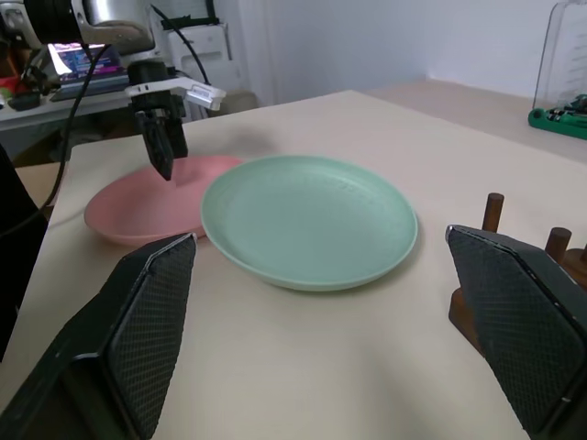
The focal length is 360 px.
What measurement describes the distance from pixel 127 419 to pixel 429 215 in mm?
329

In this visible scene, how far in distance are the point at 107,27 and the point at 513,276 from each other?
0.43 metres

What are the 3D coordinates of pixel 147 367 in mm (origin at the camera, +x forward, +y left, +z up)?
(68, 27, -28)

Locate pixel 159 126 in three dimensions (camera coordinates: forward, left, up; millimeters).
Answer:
(422, 152, 111)

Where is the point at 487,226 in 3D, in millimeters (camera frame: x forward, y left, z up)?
(193, -106, -3)

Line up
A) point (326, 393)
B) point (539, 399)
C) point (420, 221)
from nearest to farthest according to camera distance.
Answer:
point (539, 399) → point (326, 393) → point (420, 221)

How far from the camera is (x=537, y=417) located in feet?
0.22

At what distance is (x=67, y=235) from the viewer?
385 mm

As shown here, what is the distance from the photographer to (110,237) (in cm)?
33.6

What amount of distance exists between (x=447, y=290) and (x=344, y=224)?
0.12 meters

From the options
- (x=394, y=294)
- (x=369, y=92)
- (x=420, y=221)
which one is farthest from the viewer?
(x=369, y=92)

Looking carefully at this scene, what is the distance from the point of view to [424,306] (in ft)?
0.82

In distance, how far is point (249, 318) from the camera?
10.20 inches

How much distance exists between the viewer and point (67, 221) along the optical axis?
410mm

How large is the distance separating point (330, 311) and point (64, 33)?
0.37 m

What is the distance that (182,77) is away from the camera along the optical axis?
0.43m

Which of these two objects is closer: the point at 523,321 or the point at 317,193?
the point at 523,321

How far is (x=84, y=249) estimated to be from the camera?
1.174ft

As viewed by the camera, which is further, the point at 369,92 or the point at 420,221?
the point at 369,92

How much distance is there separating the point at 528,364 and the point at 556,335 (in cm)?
1.1

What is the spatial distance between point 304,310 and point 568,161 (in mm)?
376

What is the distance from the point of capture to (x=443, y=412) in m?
0.19
